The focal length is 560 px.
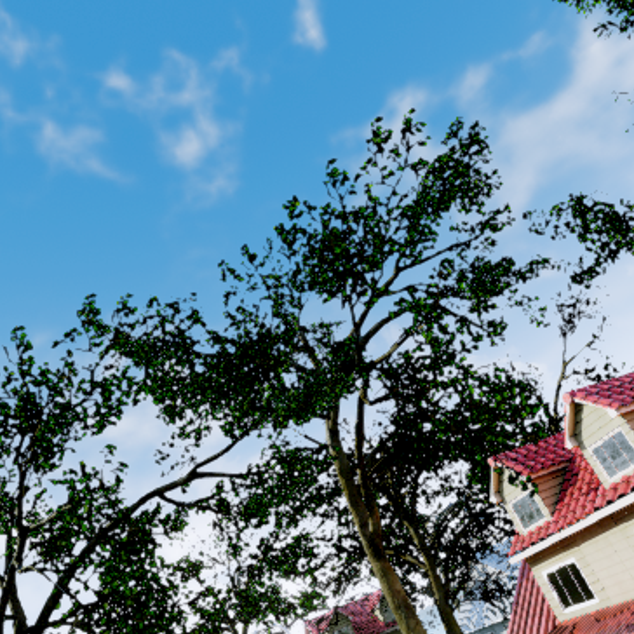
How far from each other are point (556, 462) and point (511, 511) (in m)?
2.54

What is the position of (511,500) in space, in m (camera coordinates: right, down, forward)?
(7.22, 6.78, 20.61)

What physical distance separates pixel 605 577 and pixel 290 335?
17.6 meters

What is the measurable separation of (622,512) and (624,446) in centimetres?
205

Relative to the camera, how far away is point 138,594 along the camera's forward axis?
13.6m

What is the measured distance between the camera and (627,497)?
1529 cm

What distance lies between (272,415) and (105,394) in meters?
4.00

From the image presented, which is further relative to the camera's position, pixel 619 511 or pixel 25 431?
pixel 619 511

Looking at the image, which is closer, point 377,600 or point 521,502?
point 521,502

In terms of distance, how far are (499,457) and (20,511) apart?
52.4ft

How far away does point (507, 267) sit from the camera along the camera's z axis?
41.2m

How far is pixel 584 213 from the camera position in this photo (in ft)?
86.5

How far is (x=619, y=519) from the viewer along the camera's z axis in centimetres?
1631

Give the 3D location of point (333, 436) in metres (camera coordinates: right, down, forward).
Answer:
(0.97, 6.50, 30.72)

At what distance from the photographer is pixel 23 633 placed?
1195cm

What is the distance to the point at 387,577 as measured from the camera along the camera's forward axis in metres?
26.7

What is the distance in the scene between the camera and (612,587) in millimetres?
16982

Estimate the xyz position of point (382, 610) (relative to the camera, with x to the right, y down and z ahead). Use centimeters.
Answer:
(590, 2595, 5013)

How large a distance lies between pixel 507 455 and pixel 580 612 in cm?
537

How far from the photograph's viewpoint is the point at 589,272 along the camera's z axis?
28760 millimetres

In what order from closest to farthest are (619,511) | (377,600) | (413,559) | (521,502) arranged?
(619,511)
(521,502)
(413,559)
(377,600)

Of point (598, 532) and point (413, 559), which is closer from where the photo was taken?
point (598, 532)

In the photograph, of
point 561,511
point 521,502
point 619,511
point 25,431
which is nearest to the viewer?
point 25,431
